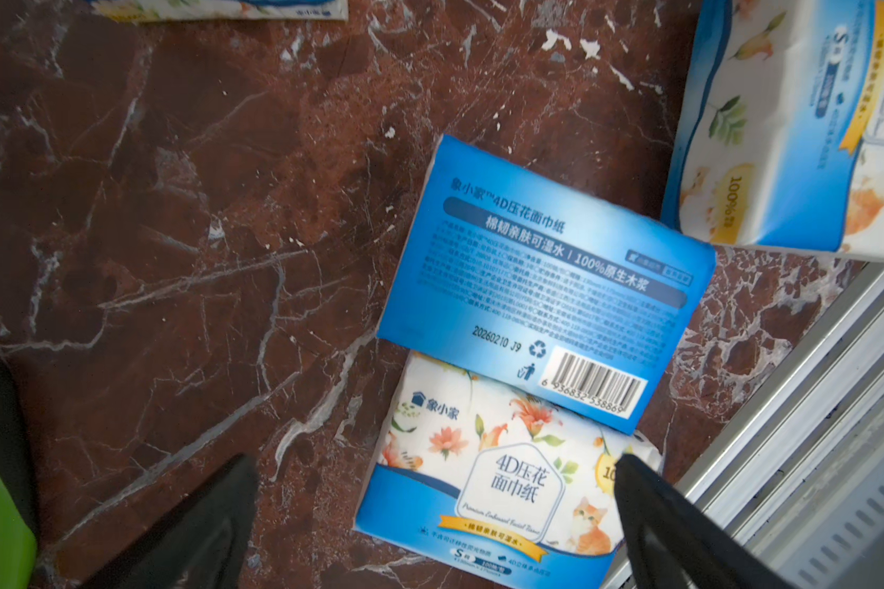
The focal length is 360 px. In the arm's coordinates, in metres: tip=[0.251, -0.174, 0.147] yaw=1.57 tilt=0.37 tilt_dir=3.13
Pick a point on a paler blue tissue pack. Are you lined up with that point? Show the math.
Paler blue tissue pack: pixel (548, 290)
Going straight down, the gripper lands at: (438, 375)
Offset right in the picture ≈ 0.048 m
Offset up in the picture ≈ 0.038 m
Picture right, in the arm's axes = (cos(yaw), sin(yaw)) = (cos(1.57), sin(1.57)) = (0.001, 1.000)
Picture up, in the arm's axes = (-sin(yaw), cos(yaw)) = (-1.000, 0.001)
Move = offset right · picture right + offset up · picture up = 0.048 · (0.001, 1.000) + 0.038 · (-1.000, 0.001) = (-0.038, 0.048) m
Target = tip + move = (0.251, -0.174) + (-0.038, 0.048) = (0.213, -0.126) m
Distance to move = √((-0.038)² + 0.048²) = 0.061 m
Lined up (within 0.02 m)? 0.061 ≥ 0.02, so no
